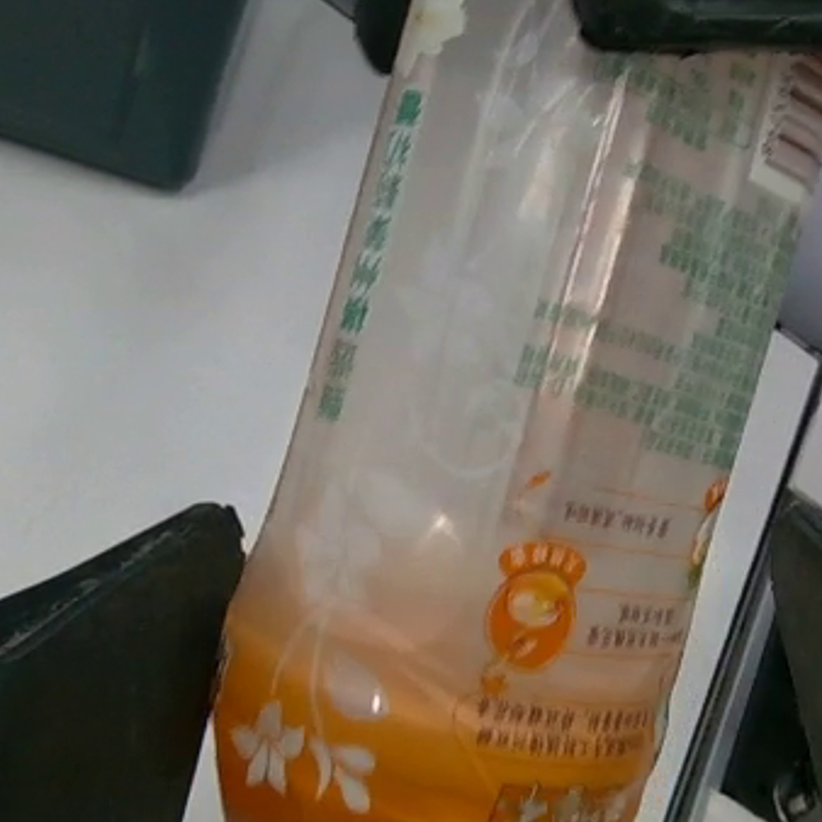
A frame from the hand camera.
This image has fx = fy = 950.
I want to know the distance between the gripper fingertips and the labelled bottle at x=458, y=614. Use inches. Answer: 1.7
